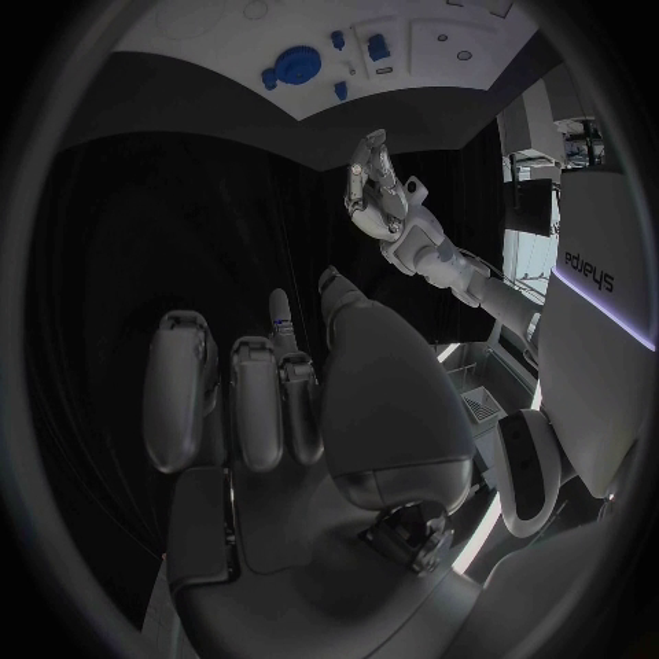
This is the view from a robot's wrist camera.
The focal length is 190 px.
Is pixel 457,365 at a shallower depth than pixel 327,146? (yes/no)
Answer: no
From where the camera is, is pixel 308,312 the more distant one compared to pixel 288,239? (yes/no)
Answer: yes
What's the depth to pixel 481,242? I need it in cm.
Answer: 104.1
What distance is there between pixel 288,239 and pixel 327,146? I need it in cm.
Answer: 39.9
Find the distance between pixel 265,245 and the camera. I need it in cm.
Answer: 73.6
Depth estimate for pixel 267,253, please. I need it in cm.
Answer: 75.3
